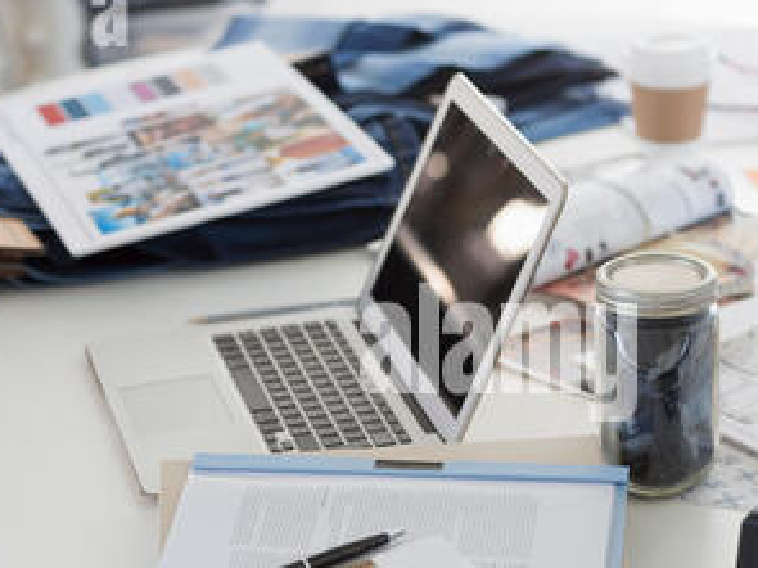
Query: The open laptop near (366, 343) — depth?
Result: 1.63 metres
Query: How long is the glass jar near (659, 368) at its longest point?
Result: 0.15 metres
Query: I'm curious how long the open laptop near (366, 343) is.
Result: 0.34 metres
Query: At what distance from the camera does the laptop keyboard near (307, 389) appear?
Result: 1.57 metres
